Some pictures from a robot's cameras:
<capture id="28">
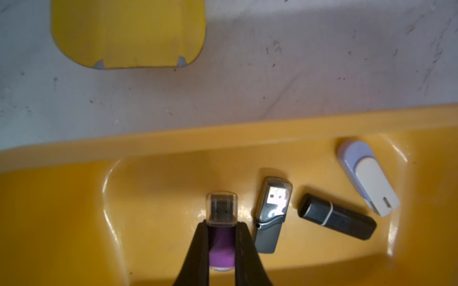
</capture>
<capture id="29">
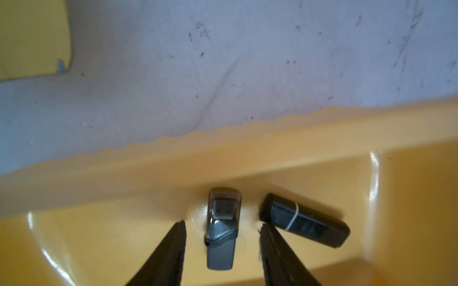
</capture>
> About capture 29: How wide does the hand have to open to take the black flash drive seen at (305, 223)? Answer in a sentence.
The span of the black flash drive seen at (305, 223) from edge to edge is 0.7 inches.
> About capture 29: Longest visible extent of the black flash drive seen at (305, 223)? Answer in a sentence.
Physically, the black flash drive seen at (305, 223) is about 2.2 inches in length.
